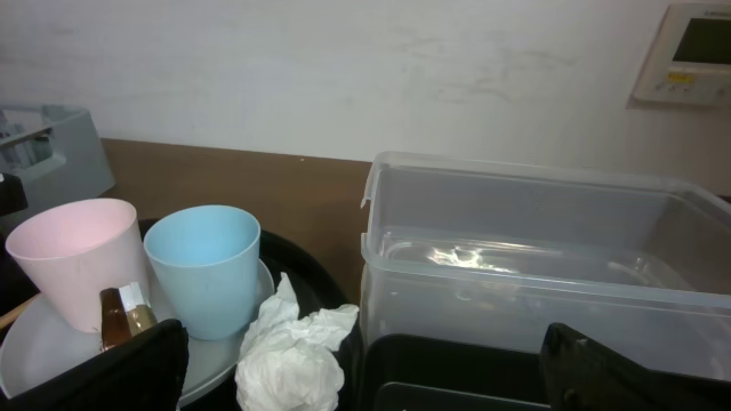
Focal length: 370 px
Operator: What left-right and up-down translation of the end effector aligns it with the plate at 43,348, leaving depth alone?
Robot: left: 23.0 cm / down: 13.3 cm
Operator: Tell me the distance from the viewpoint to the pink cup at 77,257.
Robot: 23.6 cm
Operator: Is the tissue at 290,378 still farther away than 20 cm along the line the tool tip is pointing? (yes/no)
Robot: no
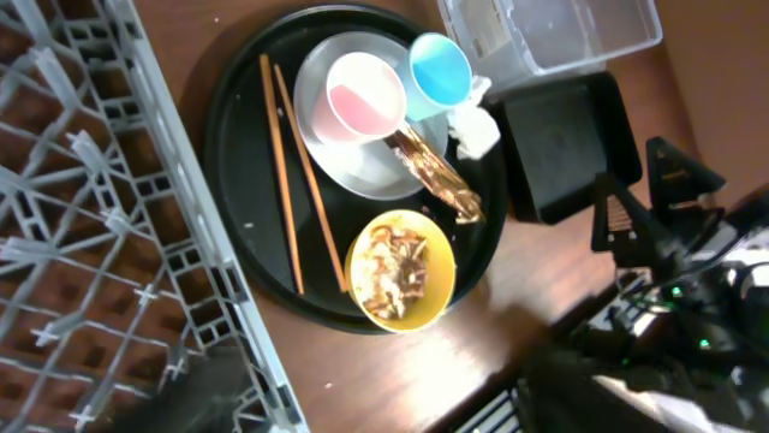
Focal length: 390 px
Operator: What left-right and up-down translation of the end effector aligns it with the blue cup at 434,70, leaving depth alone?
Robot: right: 5.1 cm / up: 3.0 cm
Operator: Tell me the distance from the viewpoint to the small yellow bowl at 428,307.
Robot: 41.8 cm
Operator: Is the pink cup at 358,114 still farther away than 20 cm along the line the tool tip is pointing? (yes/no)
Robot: yes
